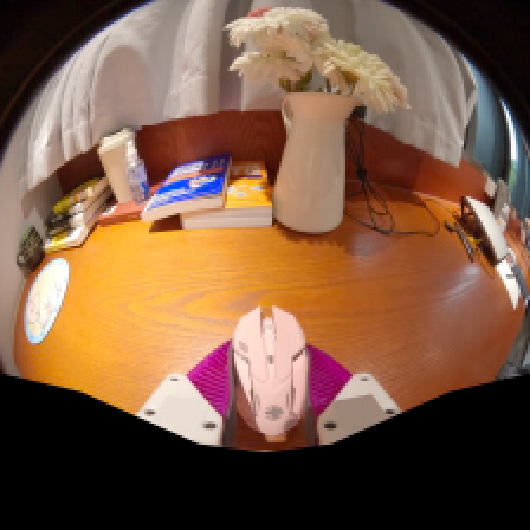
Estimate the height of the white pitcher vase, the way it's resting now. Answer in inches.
8in
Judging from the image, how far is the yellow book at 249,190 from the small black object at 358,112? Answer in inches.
10in
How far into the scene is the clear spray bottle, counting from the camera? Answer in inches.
12in
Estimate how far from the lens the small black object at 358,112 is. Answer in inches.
10in
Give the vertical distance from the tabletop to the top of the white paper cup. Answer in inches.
7in
